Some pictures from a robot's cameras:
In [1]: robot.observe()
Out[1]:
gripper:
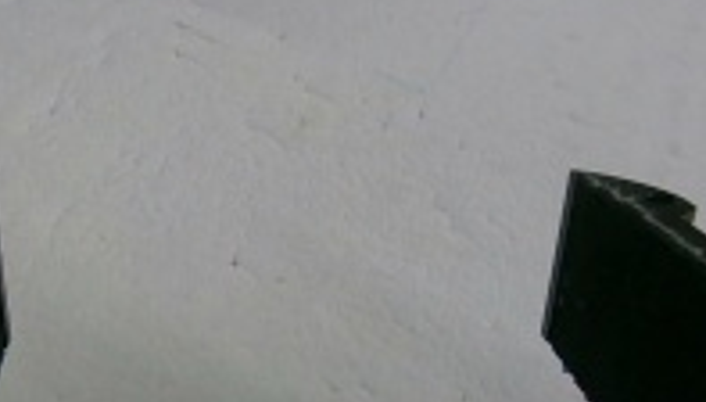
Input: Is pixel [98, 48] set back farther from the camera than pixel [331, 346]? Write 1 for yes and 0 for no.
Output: 1
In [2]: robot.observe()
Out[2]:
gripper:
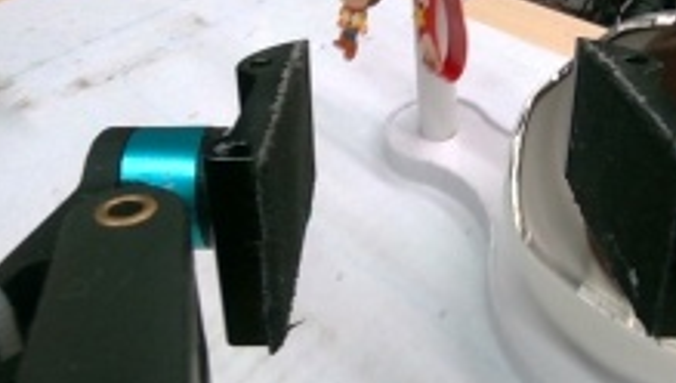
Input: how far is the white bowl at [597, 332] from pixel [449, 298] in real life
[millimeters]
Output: 91 millimeters
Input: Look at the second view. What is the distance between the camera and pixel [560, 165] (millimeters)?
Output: 243 millimeters
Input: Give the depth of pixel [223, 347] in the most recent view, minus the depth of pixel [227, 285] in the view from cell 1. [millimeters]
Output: 134 millimeters
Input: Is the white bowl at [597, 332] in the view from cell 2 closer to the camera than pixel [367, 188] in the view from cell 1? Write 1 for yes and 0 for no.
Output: 0
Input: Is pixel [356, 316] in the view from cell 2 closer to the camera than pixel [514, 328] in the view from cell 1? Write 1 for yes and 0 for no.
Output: 0
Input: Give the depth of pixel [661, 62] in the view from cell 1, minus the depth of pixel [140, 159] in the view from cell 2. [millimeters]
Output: 132 millimeters
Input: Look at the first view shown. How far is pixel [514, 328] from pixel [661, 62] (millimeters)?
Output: 101 millimeters
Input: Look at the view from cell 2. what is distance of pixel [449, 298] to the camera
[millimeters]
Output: 287 millimeters
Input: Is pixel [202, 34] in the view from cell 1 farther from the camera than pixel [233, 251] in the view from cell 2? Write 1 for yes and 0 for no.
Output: 1
